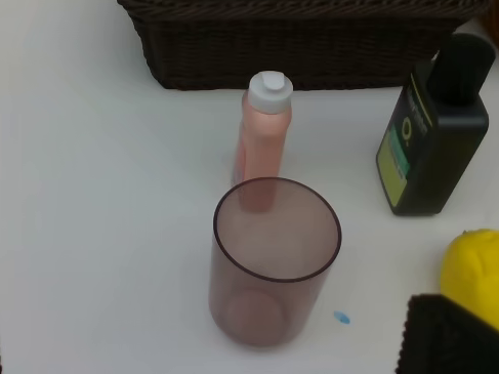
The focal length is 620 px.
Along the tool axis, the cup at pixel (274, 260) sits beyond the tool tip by twenty-two centimetres.
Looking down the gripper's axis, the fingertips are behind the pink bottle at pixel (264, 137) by twenty-eight centimetres.
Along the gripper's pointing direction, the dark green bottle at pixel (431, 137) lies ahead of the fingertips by twenty-seven centimetres.
